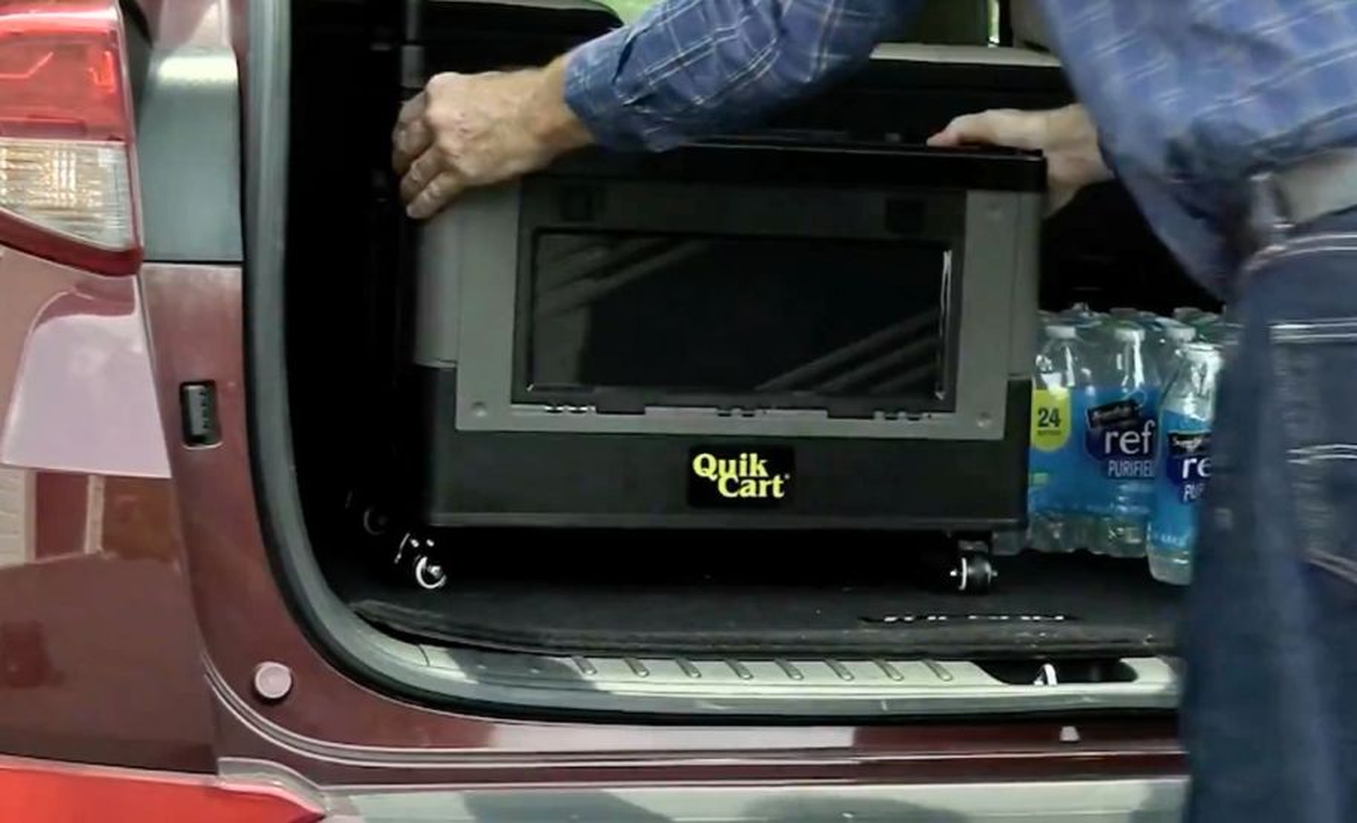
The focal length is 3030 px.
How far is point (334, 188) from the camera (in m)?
2.520
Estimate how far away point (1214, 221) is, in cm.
177.9
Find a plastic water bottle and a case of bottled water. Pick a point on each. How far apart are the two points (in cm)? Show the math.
Plastic water bottle: pixel (1183, 462), depth ≈ 247.4 cm
Case of bottled water: pixel (1121, 435), depth ≈ 256.6 cm
Difference across the image ≈ 4.3 cm
Depth difference = 256.6 − 247.4 = 9.2 cm
Straight-line distance = √(difference across the image² + depth difference²) = √(4.3² + 9.2²) = 10.2 cm
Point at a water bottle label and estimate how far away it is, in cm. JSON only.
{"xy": [1180, 479], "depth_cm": 246.8}
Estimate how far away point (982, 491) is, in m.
2.345
